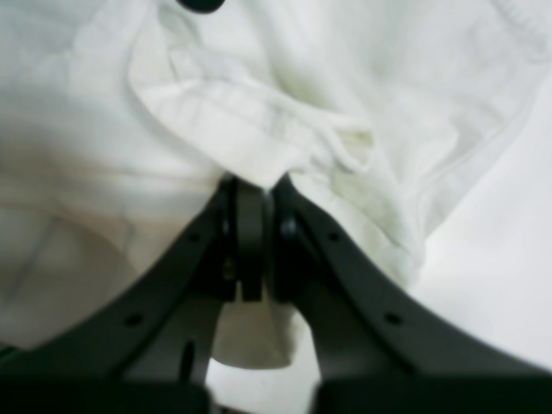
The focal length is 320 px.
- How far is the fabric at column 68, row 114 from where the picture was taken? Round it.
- Estimated at 13 cm.
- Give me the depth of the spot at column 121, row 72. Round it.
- Around 13 cm.
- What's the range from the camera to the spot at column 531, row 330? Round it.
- Depth: 18 cm.
